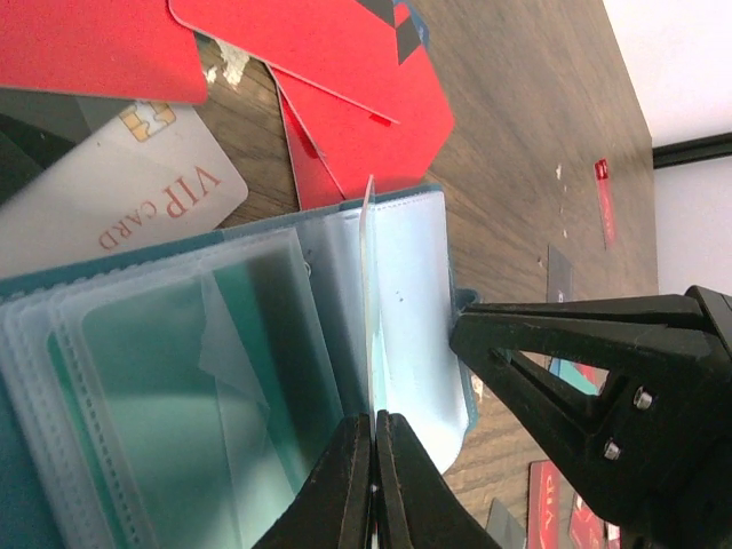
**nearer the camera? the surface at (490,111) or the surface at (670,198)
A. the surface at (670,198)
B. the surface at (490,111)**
B. the surface at (490,111)

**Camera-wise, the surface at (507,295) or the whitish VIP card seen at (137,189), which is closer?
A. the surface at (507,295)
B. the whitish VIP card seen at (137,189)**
B. the whitish VIP card seen at (137,189)

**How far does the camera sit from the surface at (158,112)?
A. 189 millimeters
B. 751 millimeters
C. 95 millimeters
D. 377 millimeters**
C. 95 millimeters

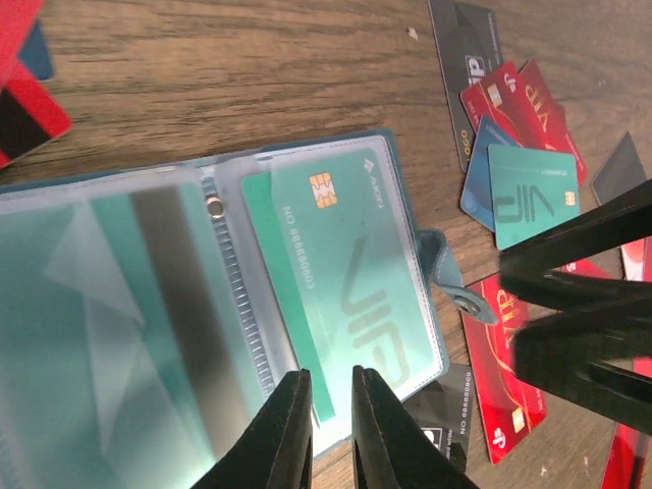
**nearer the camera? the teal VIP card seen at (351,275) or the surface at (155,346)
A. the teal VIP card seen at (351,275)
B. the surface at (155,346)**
B. the surface at (155,346)

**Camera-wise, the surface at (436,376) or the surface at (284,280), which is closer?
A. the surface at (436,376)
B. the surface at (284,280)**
B. the surface at (284,280)

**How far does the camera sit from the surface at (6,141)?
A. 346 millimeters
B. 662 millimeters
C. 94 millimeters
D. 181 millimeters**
C. 94 millimeters

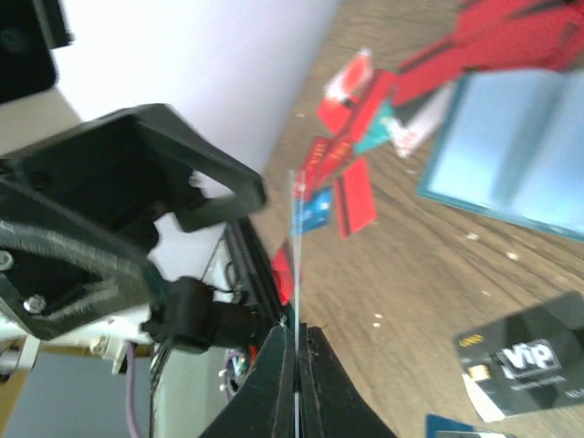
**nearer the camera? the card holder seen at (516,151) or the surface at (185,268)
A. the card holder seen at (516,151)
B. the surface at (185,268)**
A. the card holder seen at (516,151)

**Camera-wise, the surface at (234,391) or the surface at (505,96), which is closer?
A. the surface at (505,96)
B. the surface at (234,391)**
A. the surface at (505,96)

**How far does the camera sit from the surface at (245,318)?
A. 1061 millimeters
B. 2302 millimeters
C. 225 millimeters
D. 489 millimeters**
D. 489 millimeters

